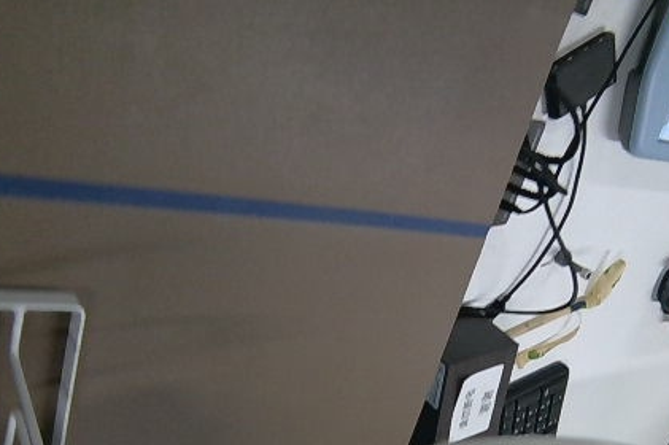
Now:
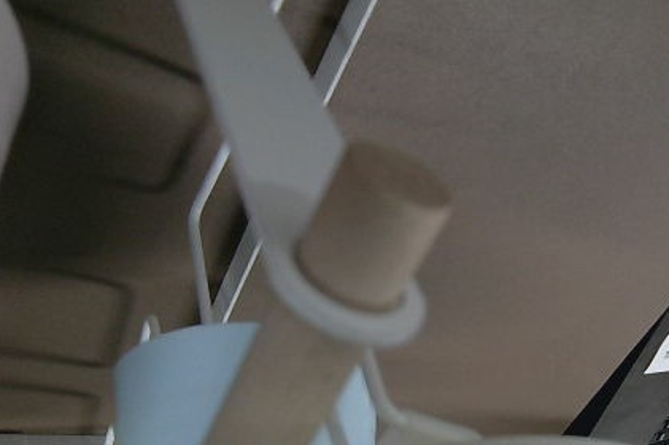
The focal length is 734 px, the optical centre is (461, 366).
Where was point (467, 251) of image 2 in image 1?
[232, 423]
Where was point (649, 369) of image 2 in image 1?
[450, 440]
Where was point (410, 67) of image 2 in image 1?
[133, 337]
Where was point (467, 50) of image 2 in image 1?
[170, 314]
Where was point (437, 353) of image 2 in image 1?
out of view
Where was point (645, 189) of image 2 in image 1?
[356, 343]
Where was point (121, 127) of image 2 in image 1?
out of view
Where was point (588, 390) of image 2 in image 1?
out of view
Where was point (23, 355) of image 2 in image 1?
out of view
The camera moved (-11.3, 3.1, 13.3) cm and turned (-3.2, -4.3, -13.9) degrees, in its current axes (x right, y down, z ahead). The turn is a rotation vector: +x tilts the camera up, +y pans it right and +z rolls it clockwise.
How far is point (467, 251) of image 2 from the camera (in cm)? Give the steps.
Same point in image 1: (232, 423)
Lens distortion: small
Corrected for the turn = (232, 423) rotated by (3.2, 4.3, 13.9) degrees = (289, 333)
Parallax in x = 289 - 467 = -178 px
Pixels from centre = 289 - 461 = -172 px
Depth = (focal length * move right - pixels from centre * move ahead) / parallax = (734 * (-11.3) - (-172) * 13.3) / (-178) = (-8294.2 - (-2287.6)) / (-178) = -6006.6 / (-178) = 33.7 cm
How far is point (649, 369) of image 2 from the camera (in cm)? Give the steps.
Same point in image 1: (450, 440)
Lens distortion: small
Corrected for the turn = (450, 440) rotated by (3.2, 4.3, 13.9) degrees = (492, 401)
Parallax in x = 492 - 649 = -157 px
Pixels from centre = 492 - 461 = 31 px
Depth = (focal length * move right - pixels from centre * move ahead) / parallax = (734 * (-11.3) - 31 * 13.3) / (-157) = (-8294.2 - 412.3) / (-157) = -8706.5 / (-157) = 55.5 cm
